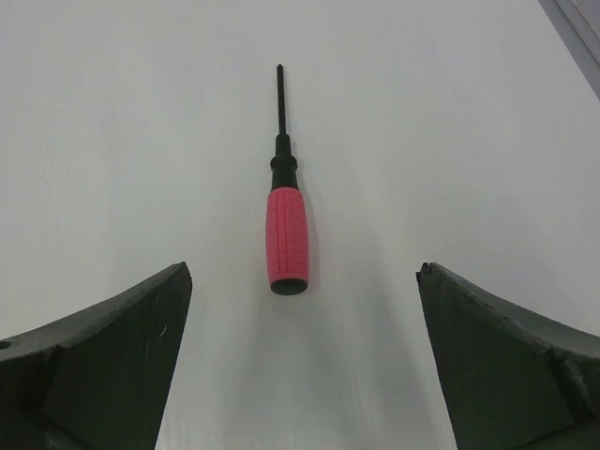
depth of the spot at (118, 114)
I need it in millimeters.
263mm

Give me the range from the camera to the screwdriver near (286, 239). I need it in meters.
0.204m

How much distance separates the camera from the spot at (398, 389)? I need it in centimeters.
19.4cm

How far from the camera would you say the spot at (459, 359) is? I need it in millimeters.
109mm

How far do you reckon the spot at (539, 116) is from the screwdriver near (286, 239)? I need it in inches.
7.5in

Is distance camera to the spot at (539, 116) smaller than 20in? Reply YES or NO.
YES

